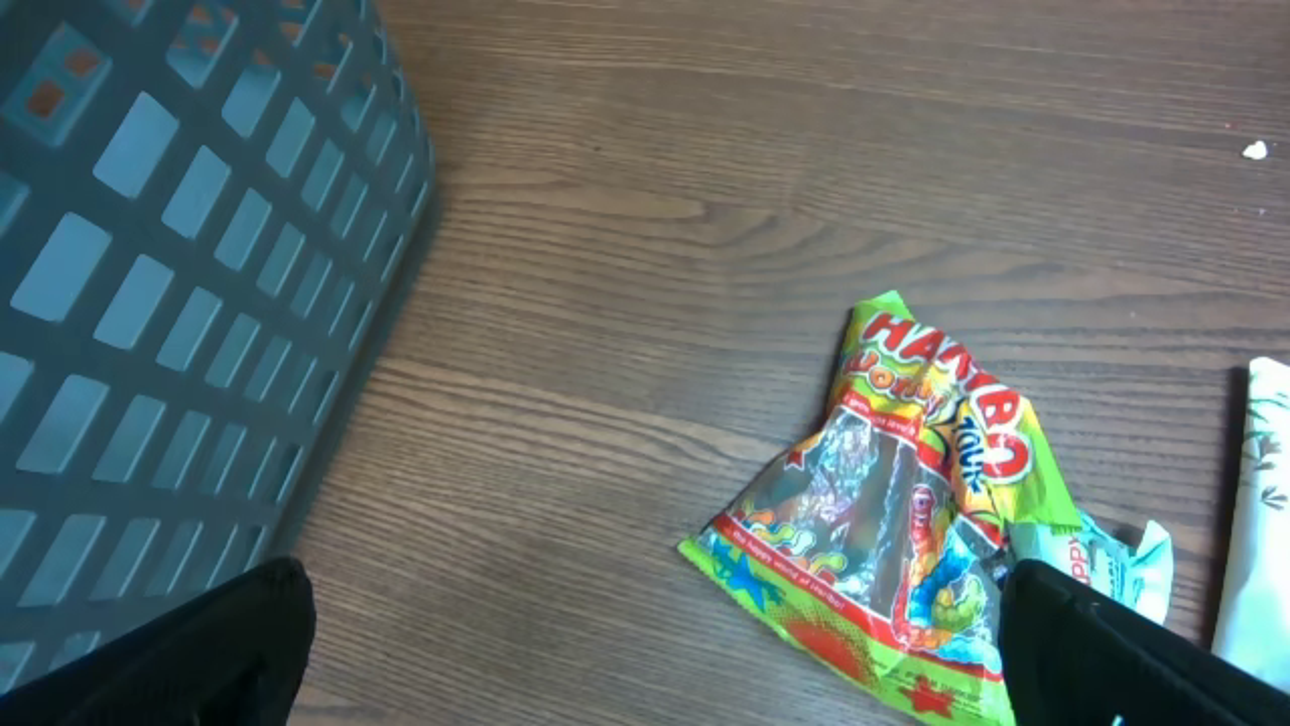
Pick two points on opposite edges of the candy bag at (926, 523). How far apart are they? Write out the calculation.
Real size ≈ 13.4 cm
Endpoints: (825, 661), (1019, 398)
Apparent size = sqrt((1019 - 825)^2 + (661 - 398)^2) = 327 px
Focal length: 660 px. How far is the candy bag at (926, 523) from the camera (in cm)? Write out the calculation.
Distance from the camera = focal length * real size / apparent size = 660 * 13.4 / 327 = 27.0 cm
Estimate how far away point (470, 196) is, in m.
0.378
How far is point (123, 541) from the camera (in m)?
0.203
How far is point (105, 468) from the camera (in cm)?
18.9
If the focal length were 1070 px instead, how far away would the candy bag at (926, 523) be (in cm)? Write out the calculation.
Distance from the camera = focal length * real size / apparent size = 1070 * 13.4 / 327 = 43.8 cm
